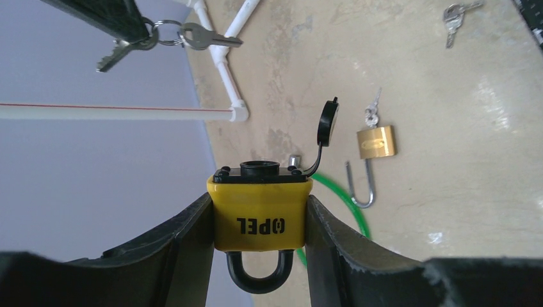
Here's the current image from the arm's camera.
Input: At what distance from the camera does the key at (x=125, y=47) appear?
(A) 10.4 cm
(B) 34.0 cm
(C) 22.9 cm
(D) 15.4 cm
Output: (D)
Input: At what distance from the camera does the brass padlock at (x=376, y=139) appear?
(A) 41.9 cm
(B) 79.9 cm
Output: (A)
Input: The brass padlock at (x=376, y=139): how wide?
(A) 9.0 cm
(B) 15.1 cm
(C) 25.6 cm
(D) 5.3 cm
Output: (D)
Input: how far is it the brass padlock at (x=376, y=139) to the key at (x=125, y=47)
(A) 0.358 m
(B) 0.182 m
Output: (A)
